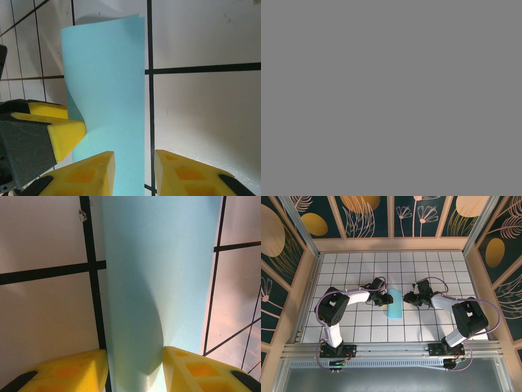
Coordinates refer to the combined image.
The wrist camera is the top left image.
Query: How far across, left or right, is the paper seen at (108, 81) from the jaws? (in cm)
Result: Looks like 2.3 cm left.
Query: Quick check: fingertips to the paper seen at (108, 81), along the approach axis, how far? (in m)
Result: 0.074 m forward.
